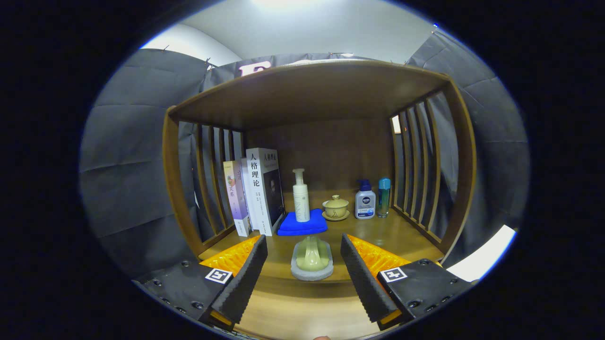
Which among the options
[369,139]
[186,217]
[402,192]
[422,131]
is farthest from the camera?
[369,139]

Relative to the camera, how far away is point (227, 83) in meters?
0.174

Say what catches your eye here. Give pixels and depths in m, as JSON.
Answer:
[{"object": "white pump bottle", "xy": [300, 198], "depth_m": 0.427}, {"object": "slim blue bottle", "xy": [383, 198], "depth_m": 0.412}, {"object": "saucer", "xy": [336, 219], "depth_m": 0.431}, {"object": "wooden countertop", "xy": [378, 234], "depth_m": 0.331}, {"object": "wooden top board", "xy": [307, 89], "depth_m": 0.236}, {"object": "folded blue cloth", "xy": [303, 224], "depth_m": 0.397}]

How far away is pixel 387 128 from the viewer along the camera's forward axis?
1.513ft

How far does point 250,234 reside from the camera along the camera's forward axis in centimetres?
38.9

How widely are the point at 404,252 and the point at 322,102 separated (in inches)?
16.30

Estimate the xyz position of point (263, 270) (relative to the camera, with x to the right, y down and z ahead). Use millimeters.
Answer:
(-82, 208, 235)

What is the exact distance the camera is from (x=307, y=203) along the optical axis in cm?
44.0

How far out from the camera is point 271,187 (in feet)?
1.386

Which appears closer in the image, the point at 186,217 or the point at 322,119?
the point at 186,217

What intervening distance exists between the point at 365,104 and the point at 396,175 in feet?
0.942

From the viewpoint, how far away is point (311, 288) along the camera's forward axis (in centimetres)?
19.0

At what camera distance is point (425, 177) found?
10.87 inches

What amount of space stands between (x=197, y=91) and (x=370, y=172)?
4.249ft

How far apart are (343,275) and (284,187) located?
1.267 ft

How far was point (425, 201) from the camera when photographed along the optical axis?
282 millimetres

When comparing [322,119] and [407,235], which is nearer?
[407,235]

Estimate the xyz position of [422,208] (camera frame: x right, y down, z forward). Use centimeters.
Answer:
(28.6, 9.2, 29.1)
